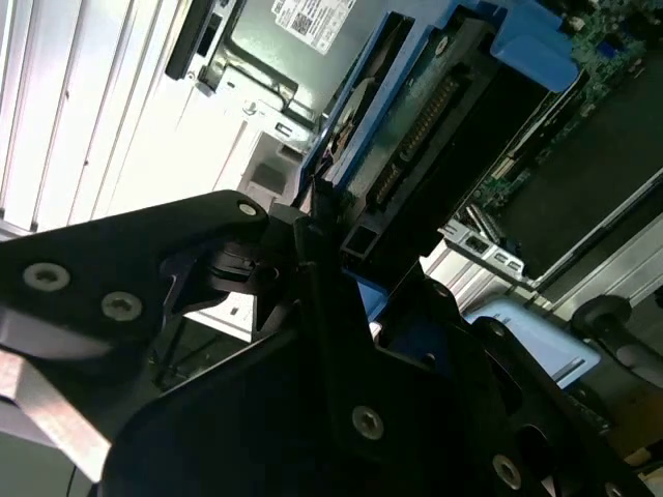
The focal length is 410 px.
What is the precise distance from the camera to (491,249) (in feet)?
1.087

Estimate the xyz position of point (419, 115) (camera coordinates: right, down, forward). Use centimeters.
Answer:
(2.2, -3.3, 10.3)

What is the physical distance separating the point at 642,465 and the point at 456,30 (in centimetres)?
242.0

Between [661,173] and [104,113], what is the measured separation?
0.524 m

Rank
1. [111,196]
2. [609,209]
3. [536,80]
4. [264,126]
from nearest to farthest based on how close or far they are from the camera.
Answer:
[536,80] → [264,126] → [609,209] → [111,196]

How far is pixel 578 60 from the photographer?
0.397m

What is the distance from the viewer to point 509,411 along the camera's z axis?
9.8cm

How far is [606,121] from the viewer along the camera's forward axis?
15.48 inches

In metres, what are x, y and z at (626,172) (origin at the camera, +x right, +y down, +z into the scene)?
(0.242, -0.061, 0.331)

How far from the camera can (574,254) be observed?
0.337 m

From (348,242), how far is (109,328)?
6.7cm

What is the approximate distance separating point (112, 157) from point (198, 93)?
13.4cm

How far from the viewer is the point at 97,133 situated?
460mm

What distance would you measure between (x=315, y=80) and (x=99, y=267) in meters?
0.237

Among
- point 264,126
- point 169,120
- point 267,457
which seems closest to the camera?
point 267,457

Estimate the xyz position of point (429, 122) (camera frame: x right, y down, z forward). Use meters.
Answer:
(0.025, -0.031, 0.101)

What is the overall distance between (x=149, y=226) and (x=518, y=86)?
8.7cm

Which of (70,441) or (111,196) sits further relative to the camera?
(111,196)

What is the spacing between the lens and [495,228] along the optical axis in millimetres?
443

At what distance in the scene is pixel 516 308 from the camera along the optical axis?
55.6 cm

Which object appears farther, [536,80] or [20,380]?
[536,80]

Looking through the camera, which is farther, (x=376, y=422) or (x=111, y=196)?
(x=111, y=196)

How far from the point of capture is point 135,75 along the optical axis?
42.7 cm
